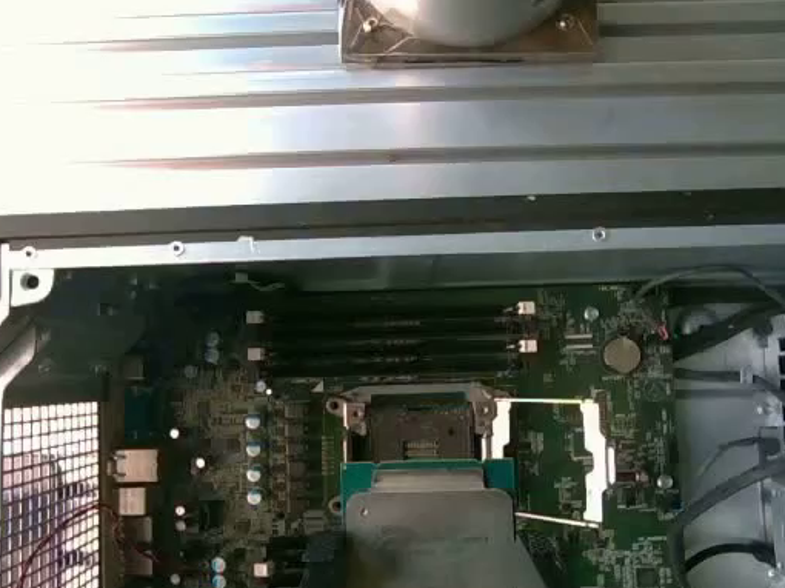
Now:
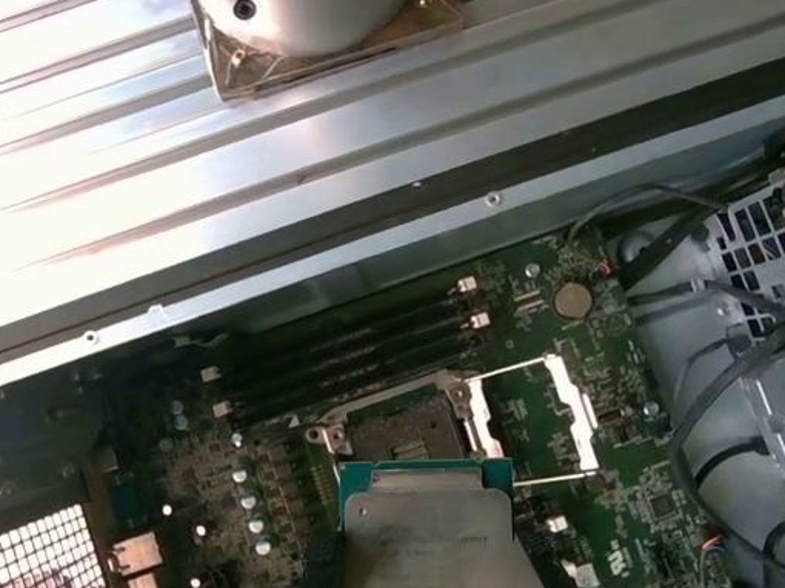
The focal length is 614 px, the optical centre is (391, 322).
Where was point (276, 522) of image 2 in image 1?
[272, 477]
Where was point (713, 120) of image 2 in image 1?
out of view
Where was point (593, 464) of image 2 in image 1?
[598, 517]
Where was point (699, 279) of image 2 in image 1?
[749, 372]
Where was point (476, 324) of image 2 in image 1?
[522, 348]
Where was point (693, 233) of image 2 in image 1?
[756, 326]
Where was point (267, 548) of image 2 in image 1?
[257, 499]
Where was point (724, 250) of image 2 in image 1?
[783, 351]
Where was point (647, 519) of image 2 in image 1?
[628, 586]
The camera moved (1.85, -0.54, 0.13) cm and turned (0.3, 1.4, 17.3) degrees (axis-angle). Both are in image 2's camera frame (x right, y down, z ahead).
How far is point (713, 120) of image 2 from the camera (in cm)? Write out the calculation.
In image 1: out of view, so can't triangulate
Estimated depth ≈ 19.8 cm
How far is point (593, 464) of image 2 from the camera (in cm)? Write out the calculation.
In image 1: (598, 517)
Lens distortion: small
Without the rotation = (598, 517) rotated by (-0.3, -1.4, -17.3) degrees = (630, 451)
Disparity in x = 630 - 593 = 37 px
Pixels from centre = 630 - 391 = 239 px
Depth = (focal length · move right - pixels from centre · move ahead) / disparity = (614 · 1.85 - 239 · 0.13) / 37 = (1135.9 - 31.07) / 37 = 1104.83 / 37 = 29.9 cm
